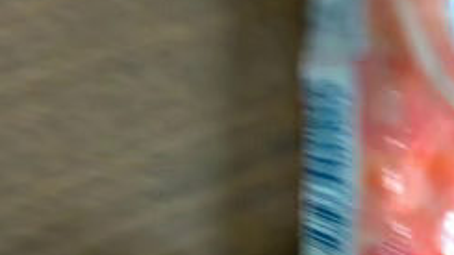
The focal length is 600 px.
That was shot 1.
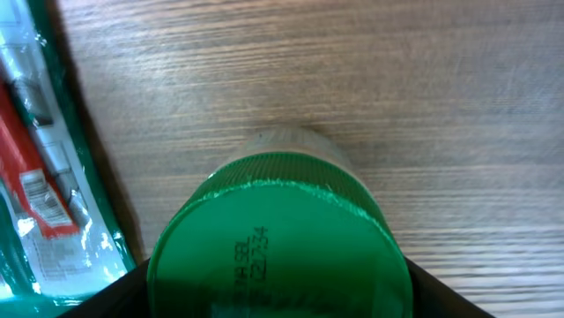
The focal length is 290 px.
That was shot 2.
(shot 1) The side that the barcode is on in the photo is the right.
